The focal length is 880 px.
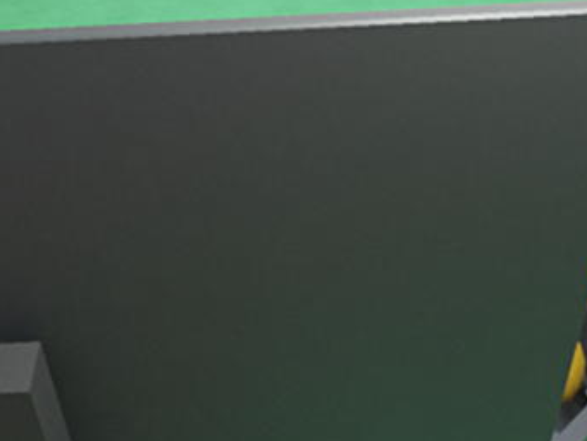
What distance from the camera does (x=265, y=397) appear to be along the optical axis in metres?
0.41

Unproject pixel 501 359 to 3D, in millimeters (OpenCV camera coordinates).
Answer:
(91, 61, 395)

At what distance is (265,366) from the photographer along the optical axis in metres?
0.39

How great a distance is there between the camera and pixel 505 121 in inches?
12.08

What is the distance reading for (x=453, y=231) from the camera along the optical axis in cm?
34.1

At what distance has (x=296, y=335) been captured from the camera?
37.7 cm

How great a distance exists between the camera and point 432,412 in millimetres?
419

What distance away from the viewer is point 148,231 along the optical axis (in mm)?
333

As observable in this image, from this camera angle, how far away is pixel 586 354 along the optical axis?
709mm

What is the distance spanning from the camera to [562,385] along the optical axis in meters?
0.41
